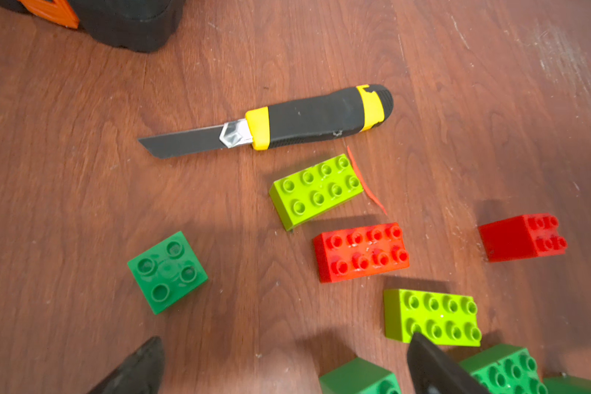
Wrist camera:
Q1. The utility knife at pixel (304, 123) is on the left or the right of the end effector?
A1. right

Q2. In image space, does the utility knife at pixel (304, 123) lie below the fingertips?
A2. no

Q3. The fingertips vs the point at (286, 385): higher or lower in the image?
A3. higher

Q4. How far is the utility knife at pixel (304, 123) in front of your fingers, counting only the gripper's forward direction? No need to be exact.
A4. approx. 14 cm

